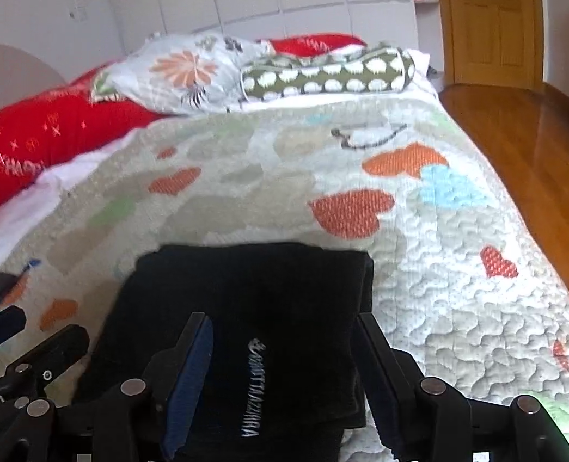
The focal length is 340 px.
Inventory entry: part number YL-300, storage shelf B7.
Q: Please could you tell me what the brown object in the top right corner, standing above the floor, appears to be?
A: A wooden door
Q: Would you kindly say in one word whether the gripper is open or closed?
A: Open
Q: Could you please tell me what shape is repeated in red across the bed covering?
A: Hearts
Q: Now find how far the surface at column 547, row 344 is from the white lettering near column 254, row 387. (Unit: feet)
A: 0.7 feet or so.
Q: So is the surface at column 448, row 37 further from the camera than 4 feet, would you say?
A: Yep.
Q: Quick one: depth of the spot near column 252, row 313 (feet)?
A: The camera is 0.7 feet from the spot near column 252, row 313.
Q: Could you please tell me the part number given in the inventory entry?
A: YL-300
